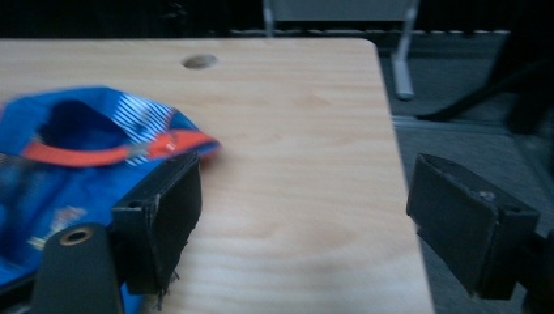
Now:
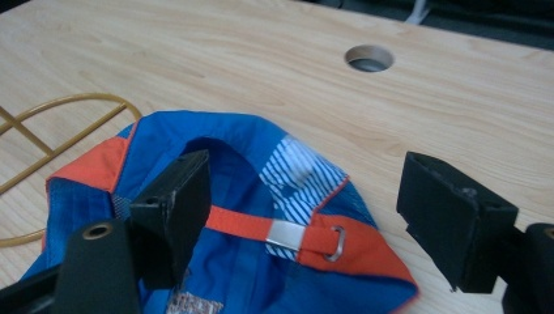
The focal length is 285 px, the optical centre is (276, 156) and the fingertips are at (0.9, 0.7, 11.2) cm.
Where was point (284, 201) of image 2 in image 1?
[137, 136]
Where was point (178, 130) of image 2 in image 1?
[41, 102]
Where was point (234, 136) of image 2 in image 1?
[87, 99]
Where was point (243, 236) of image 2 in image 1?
[110, 162]
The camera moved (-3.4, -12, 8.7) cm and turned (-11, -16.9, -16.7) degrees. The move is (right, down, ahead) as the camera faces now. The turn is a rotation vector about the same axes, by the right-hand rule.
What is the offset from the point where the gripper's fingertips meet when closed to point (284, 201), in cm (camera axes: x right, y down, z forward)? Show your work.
Match in image 1: (137, 136)
Lens distortion: small
Without the rotation = (137, 136) rotated by (11, 16.9, 16.7) degrees = (244, 58)
Shift in y = 58 − 201 = -143 px
Pixels from centre = 58 − 156 = -98 px
Depth = (focal length × move down − pixels from centre × move ahead) / shift = (285 × (-12) − (-98) × 8.7) / (-143) = (-3420 − (-852.6)) / (-143) = -2567.4 / (-143) = 18.0 cm
Right of the camera = (x − centre x) × depth / focal length = (284 − 276) × 18.0 / 285 = 0.5 cm
Down from the camera = (y − centre y) × depth / focal length = (201 − 156) × 18.0 / 285 = 2.8 cm
From the fingertips = (right, down, depth) − fingertips = (0.5, 2.8, 18.0) − (0.9, 0.7, 11.2) = (-0.4, 2.1, 6.8) cm
Between the fingers? no
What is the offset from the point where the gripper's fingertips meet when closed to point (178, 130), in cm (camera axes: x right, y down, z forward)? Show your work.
Match in image 1: (41, 102)
Lens distortion: small
Without the rotation = (41, 102) rotated by (11, 16.9, 16.7) degrees = (175, 8)
Shift in y = 8 − 130 = -122 px
Pixels from centre = 8 − 156 = -148 px
Depth = (focal length × move down − pixels from centre × move ahead) / shift = (285 × (-12) − (-148) × 8.7) / (-122) = (-3420 − (-1287.6)) / (-122) = -2132.4 / (-122) = 17.5 cm
Right of the camera = (x − centre x) × depth / focal length = (178 − 276) × 17.5 / 285 = -6.0 cm
Down from the camera = (y − centre y) × depth / focal length = (130 − 156) × 17.5 / 285 = -1.6 cm
From the fingertips = (right, down, depth) − fingertips = (-6.0, -1.6, 17.5) − (0.9, 0.7, 11.2) = (-6.9, -2.3, 6.3) cm
Between the fingers? no
